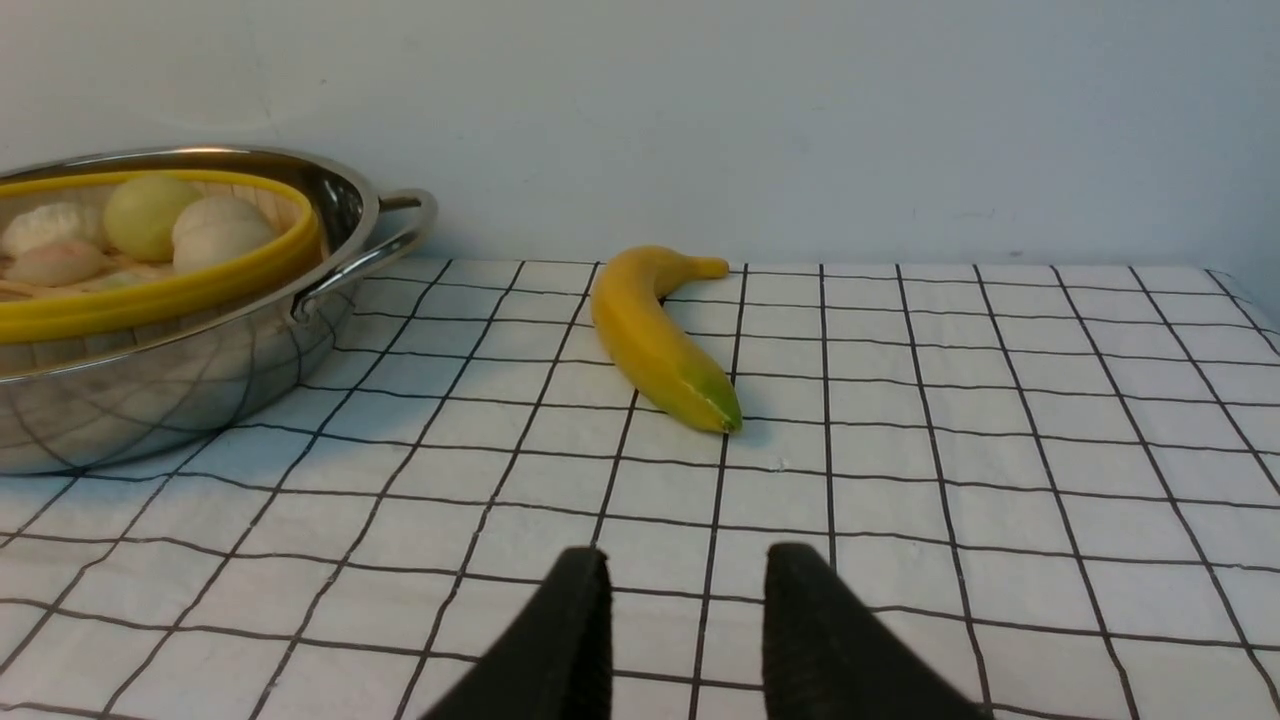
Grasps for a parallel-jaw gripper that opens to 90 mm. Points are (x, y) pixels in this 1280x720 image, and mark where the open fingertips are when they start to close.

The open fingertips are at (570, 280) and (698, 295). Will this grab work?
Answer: No

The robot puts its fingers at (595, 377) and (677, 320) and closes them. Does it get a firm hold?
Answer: Yes

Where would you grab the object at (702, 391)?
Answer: [[557, 338], [699, 339]]

